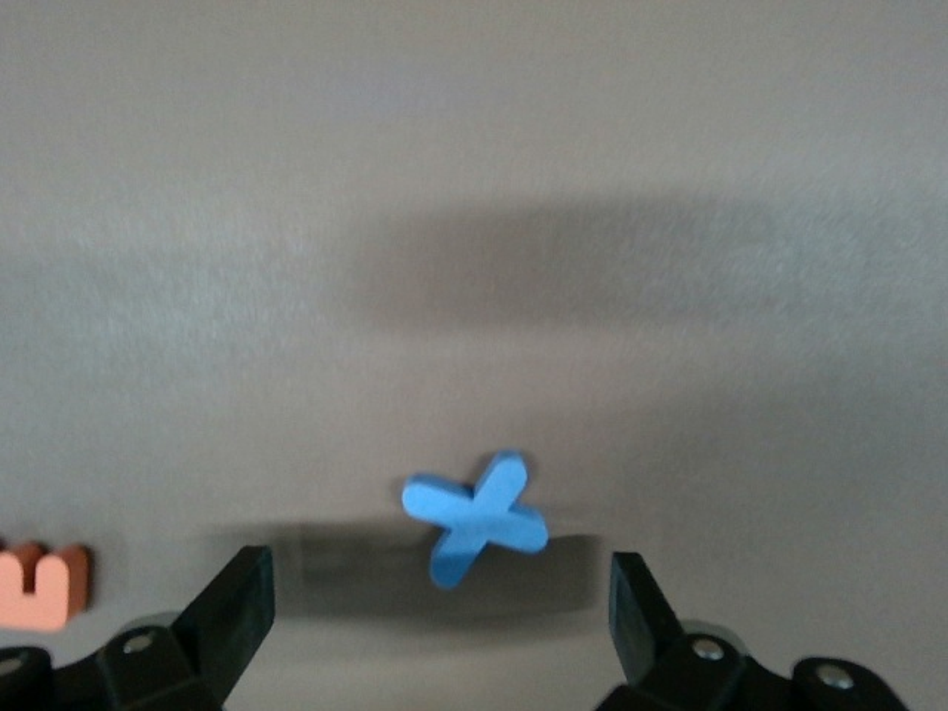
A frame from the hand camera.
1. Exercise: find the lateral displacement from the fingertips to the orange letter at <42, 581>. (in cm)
Left by 10.1 cm.
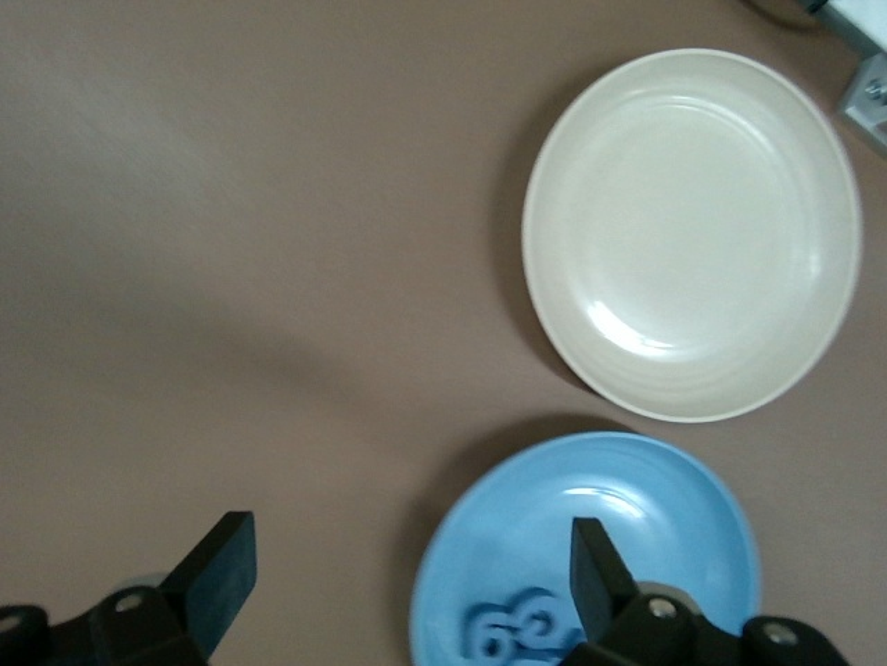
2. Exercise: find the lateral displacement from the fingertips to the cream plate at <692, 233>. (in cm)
Right by 15.3 cm.
